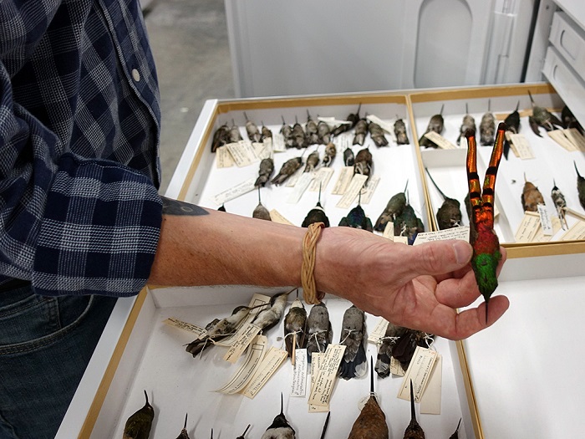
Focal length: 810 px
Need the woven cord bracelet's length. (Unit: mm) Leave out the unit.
69

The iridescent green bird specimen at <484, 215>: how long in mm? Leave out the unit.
165

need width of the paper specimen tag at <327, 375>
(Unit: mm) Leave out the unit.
20

